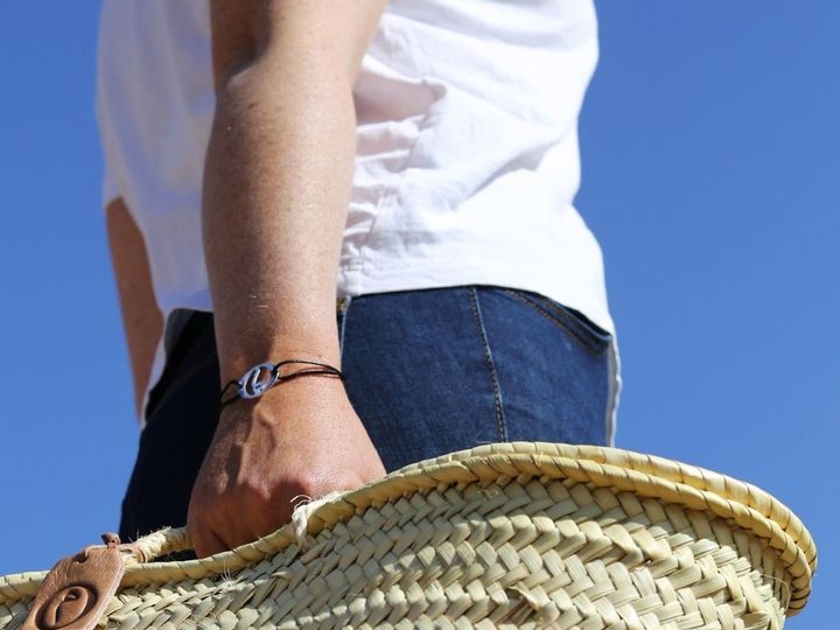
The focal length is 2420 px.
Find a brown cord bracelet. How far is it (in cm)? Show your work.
Pixel: (271, 378)
Endpoints: (221, 392), (340, 369)
Span in pixels = sqrt((340 - 221)**2 + (392 - 369)**2) = 121 px
Actual span ~ 6.4 cm
Depth = focal length * actual span / span in pixels = 2420 * 6.4 / 121 = 128.0 cm
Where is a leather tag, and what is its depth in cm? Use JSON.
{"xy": [68, 603], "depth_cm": 125.2}
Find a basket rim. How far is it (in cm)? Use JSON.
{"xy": [419, 477], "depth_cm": 117.6}
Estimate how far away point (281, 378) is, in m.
1.267
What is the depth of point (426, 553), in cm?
116.7
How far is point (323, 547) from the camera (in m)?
1.201
